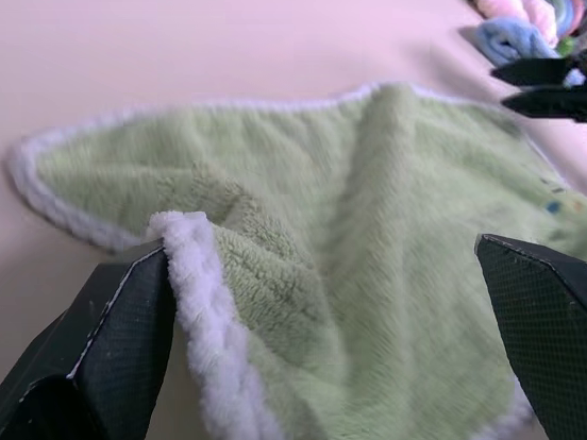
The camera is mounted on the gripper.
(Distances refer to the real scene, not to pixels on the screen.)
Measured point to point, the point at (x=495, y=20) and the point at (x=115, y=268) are 61.1 cm apart.
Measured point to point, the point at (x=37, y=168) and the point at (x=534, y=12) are 77.0 cm apart.
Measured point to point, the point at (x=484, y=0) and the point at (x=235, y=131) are 64.9 cm apart.
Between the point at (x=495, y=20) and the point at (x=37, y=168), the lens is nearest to the point at (x=37, y=168).
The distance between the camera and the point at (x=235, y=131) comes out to 20.6 cm.
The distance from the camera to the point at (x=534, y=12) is 65.8 cm.
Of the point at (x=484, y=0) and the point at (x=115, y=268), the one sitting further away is the point at (x=484, y=0).
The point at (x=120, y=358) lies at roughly 6.7 cm from the camera.
